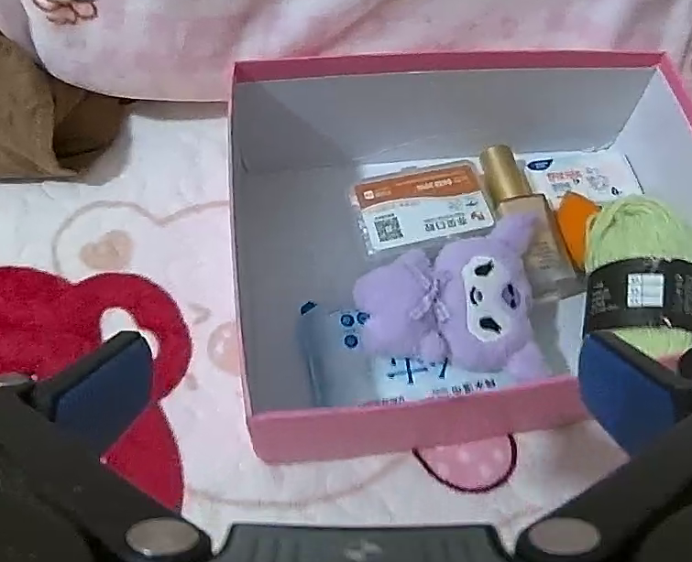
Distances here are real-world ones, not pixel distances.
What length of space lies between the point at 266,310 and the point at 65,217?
0.15 meters

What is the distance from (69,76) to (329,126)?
0.18 meters

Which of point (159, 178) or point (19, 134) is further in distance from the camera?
point (159, 178)

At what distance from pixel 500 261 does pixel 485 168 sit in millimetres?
94

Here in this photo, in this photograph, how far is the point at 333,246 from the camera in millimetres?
437

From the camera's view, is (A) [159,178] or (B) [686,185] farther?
(A) [159,178]

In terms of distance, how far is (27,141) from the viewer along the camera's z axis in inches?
15.62

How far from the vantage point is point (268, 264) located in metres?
0.43

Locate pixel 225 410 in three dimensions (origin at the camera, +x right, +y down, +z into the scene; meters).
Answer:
(-0.069, 0.076, 0.389)

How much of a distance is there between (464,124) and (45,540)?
0.41 m

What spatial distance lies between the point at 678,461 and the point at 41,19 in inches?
16.17

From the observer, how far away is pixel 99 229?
0.43 metres

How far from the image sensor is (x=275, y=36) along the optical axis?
412mm

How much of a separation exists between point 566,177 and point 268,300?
0.714ft

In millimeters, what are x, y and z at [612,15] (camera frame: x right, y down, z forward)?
(179, -173, 408)

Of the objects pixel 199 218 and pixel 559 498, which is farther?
pixel 199 218

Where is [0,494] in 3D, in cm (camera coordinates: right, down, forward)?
(-3.7, 2.5, 6.6)

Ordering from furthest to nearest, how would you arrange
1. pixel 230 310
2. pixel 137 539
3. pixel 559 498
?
pixel 230 310
pixel 559 498
pixel 137 539

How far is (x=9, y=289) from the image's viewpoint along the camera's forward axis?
40.3 cm

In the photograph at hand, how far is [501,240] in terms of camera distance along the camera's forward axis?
39.4cm

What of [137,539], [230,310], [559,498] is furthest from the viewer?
[230,310]

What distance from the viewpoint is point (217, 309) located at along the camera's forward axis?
1.364 ft

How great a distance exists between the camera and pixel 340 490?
37.3cm
